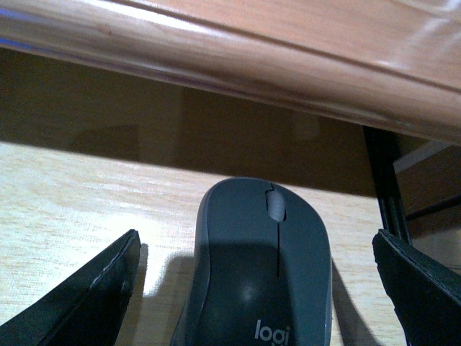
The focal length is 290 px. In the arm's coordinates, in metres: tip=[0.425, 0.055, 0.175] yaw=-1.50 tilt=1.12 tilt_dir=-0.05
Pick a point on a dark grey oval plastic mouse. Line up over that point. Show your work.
Dark grey oval plastic mouse: at (261, 277)
Where the gripper would land: (253, 241)
Error right in the picture ~ 0.002 m
Error up in the picture ~ -0.012 m
Picture right, in the arm's axes = (cos(yaw), sin(yaw)) = (cos(-1.50), sin(-1.50)) = (0.071, -0.997)
Picture up, in the arm's axes = (-sin(yaw), cos(yaw)) = (0.997, 0.071)
Move = error right * picture right + error up * picture up = 0.002 * (0.071, -0.997) + (-0.012) * (0.997, 0.071) = (-0.012, -0.003) m
New position = tip + move = (0.425, 0.055) + (-0.012, -0.003) = (0.413, 0.052) m
Length of the move = sqrt((-0.012)**2 + (-0.003)**2) = 0.012 m
Lined up already (within 0.02 m)? 0.012 < 0.02, so yes
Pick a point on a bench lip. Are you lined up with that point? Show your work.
Bench lip: at (217, 65)
Where the gripper would land: (253, 241)
Error right in the picture ~ -0.024 m
Error up in the picture ~ 0.035 m
Picture right, in the arm's axes = (cos(yaw), sin(yaw)) = (cos(-1.50), sin(-1.50)) = (0.071, -0.997)
Picture up, in the arm's axes = (-sin(yaw), cos(yaw)) = (0.997, 0.071)
Move = error right * picture right + error up * picture up = -0.024 * (0.071, -0.997) + 0.035 * (0.997, 0.071) = (0.033, 0.026) m
New position = tip + move = (0.425, 0.055) + (0.033, 0.026) = (0.458, 0.081) m
Length of the move = sqrt(0.033**2 + 0.026**2) = 0.042 m
Lined up (within 0.02 m)? 0.042 >= 0.02, so no
